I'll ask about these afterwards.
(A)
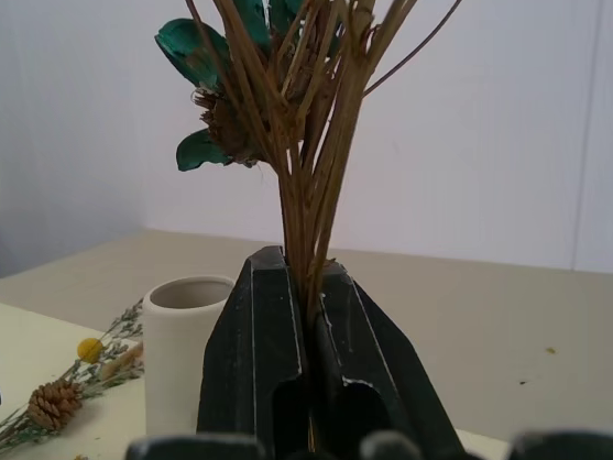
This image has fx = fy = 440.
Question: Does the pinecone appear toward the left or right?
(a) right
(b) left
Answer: b

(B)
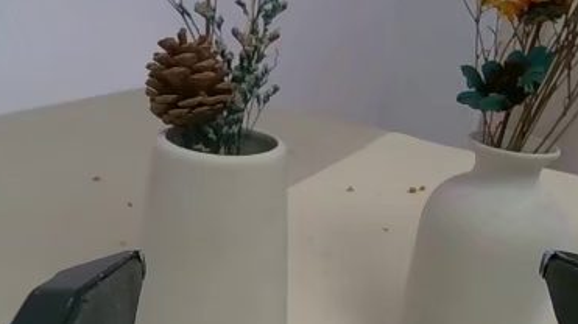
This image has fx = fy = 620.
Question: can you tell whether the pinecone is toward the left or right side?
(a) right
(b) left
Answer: b

